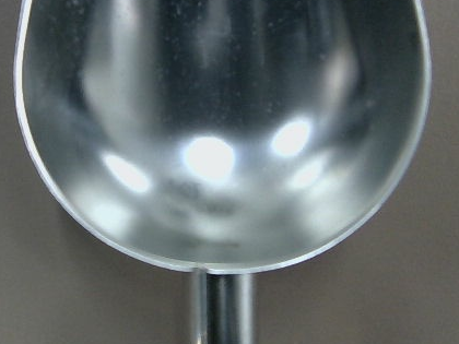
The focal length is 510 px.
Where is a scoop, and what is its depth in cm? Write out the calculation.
Position in the image: (221, 73)
Opposite edges: (20, 123), (422, 123)
Apparent span = 422 - 20 = 402 px
Actual span: about 11.7 cm
Depth = focal length * actual span / apparent span = 510 * 11.7 / 402 = 14.8 cm
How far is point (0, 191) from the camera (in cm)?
17.0
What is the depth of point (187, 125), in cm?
15.7
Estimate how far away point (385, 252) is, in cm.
16.7
